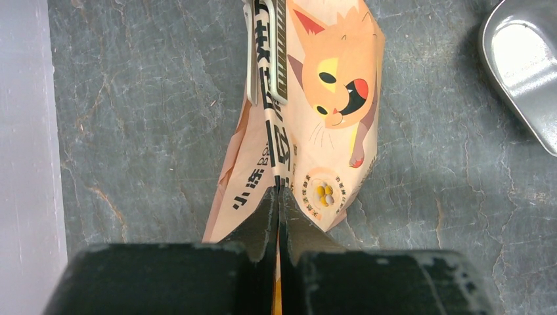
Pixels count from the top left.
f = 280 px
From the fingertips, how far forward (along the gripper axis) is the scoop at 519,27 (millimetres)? 171 millimetres
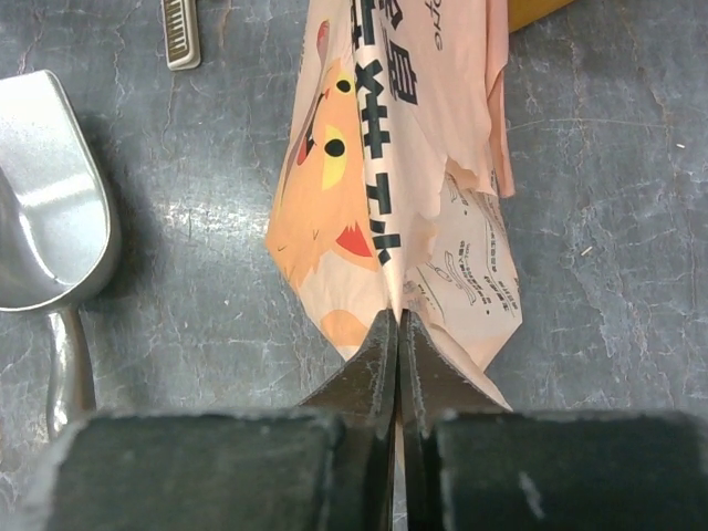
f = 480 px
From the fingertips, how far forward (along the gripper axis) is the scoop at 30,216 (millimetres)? 121 millimetres
